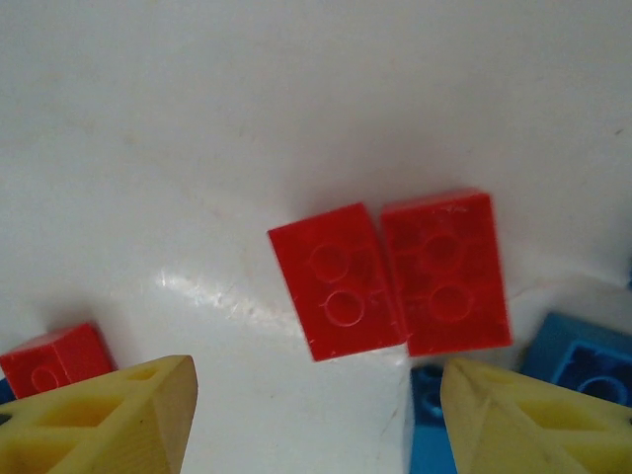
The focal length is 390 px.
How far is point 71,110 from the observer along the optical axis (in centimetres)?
15.2

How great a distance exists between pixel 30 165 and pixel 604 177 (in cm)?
21.6

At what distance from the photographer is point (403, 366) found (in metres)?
0.15

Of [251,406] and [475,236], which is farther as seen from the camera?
[251,406]

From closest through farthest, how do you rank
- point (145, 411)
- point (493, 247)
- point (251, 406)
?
point (145, 411)
point (493, 247)
point (251, 406)

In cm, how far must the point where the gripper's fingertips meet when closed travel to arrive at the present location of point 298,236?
4.5

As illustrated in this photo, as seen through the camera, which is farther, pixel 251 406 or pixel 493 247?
pixel 251 406

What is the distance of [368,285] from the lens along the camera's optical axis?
121mm

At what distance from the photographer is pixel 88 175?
0.16 m

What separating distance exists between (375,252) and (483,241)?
0.03 meters

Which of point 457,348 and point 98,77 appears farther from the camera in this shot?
point 98,77

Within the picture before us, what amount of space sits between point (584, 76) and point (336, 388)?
0.14 m

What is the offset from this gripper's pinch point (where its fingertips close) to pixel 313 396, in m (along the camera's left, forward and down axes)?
(0.002, 0.067, 0.033)

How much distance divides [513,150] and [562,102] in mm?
20

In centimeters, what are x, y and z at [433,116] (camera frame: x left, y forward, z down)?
(-3.9, 12.7, -4.0)

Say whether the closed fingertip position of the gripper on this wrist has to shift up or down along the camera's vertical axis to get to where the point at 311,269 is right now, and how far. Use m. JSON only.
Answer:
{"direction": "up", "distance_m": 0.023}

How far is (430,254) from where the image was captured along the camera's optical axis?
115 millimetres

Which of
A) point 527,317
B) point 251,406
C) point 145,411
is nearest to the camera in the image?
point 145,411

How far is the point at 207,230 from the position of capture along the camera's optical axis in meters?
0.15

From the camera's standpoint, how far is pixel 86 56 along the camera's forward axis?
145mm

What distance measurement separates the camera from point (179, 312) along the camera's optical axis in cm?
16.4

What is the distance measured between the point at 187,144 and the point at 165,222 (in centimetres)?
3.3

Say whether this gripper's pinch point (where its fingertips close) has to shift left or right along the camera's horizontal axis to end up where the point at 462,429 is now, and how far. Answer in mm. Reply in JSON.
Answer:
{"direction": "right", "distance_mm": 30}

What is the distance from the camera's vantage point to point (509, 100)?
0.401 ft

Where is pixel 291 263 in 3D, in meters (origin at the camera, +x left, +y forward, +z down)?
(0.007, 0.125, 0.008)

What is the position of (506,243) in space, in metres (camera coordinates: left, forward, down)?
(-0.066, 0.132, 0.002)
